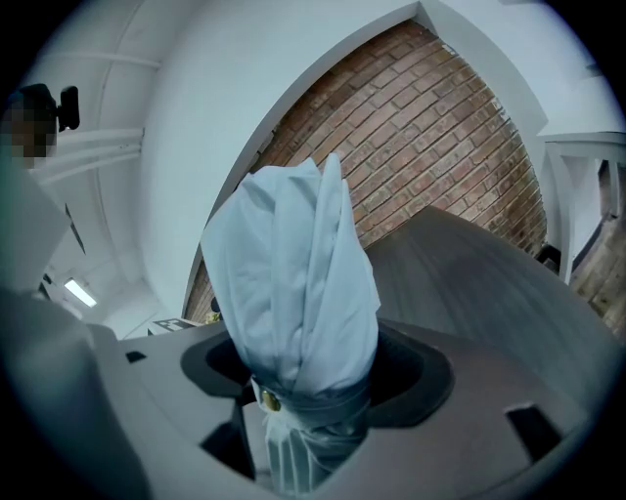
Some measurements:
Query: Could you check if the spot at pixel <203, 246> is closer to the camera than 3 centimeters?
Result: nope
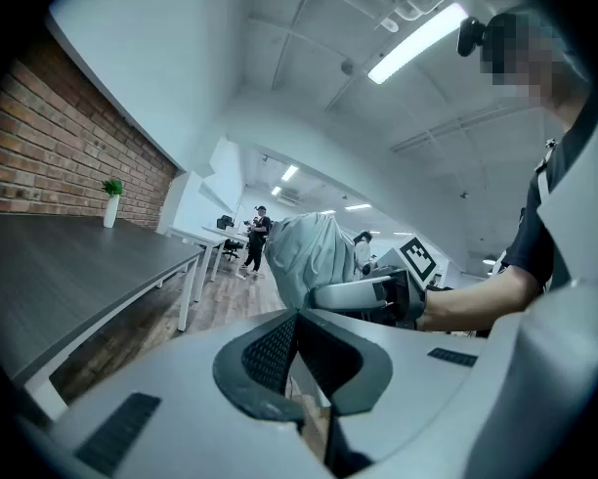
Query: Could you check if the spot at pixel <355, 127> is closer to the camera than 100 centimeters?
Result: nope
